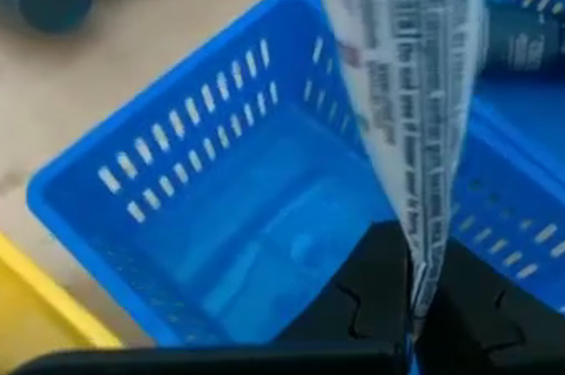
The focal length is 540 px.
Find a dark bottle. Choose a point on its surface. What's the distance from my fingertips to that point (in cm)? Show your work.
Where the fingertips would meet: at (401, 233), depth ≈ 11.0 cm
Dark bottle: at (540, 43), depth ≈ 24.0 cm
Ahead = object depth − fingertip depth = 24.0 − 11.0 = 13.0 cm
Right of the fingertips ≈ 7.4 cm
Down from the fingertips ≈ -6.2 cm
Distance = √(ahead² + right² + down²) = √(13.0² + 7.4² + (-6.2)²) = 16.2 cm
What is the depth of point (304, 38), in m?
0.201
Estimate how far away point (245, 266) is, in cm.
20.3
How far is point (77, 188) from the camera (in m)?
0.164
